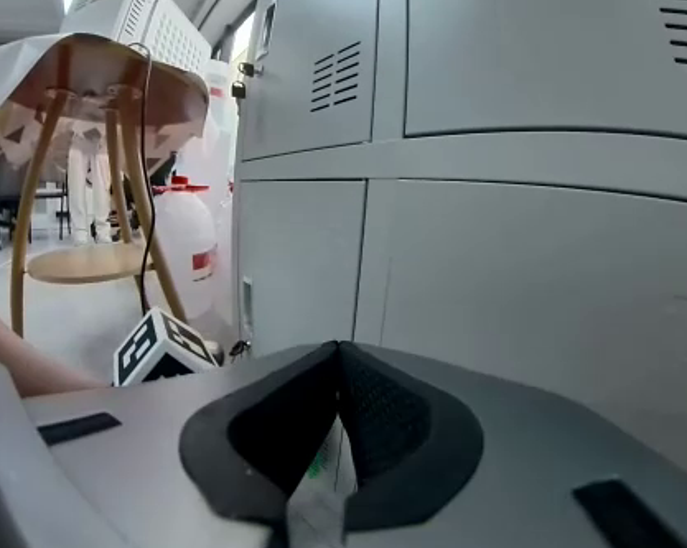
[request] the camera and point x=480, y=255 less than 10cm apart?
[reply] no
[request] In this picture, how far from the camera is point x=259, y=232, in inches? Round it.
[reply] The range from the camera to point x=259, y=232 is 13in.
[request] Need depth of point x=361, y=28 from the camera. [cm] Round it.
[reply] Point x=361, y=28 is at a depth of 16cm.
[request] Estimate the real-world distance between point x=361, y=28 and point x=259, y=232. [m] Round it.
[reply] The distance from point x=361, y=28 to point x=259, y=232 is 0.28m.
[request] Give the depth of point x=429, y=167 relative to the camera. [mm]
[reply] Point x=429, y=167 appears at a camera distance of 155mm.
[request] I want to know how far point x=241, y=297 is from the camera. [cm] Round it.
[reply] The depth of point x=241, y=297 is 42cm.
